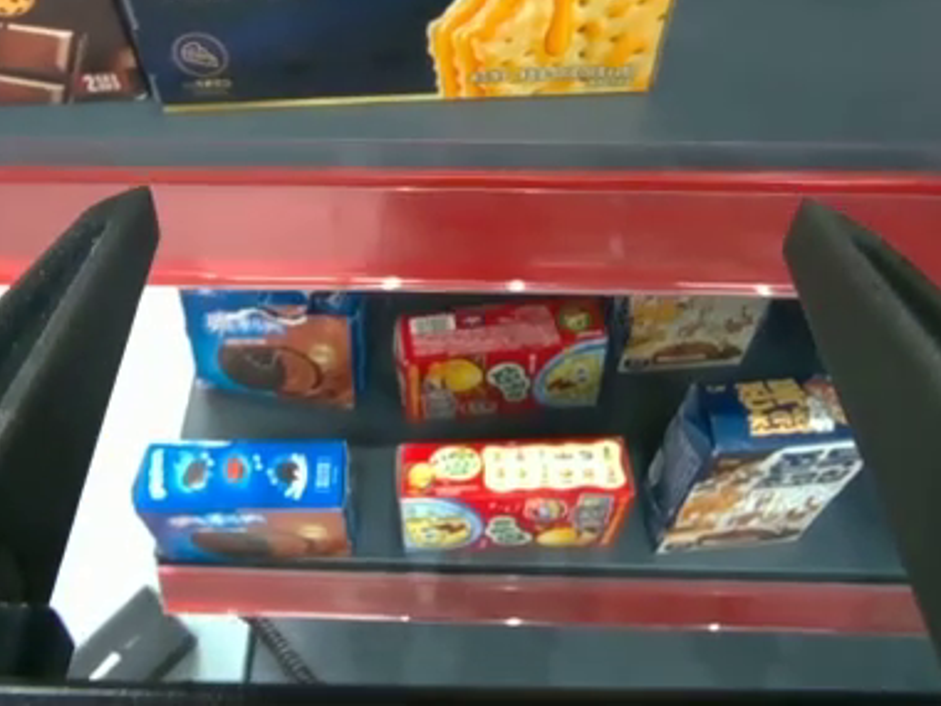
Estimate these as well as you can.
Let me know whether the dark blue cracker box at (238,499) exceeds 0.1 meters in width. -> yes
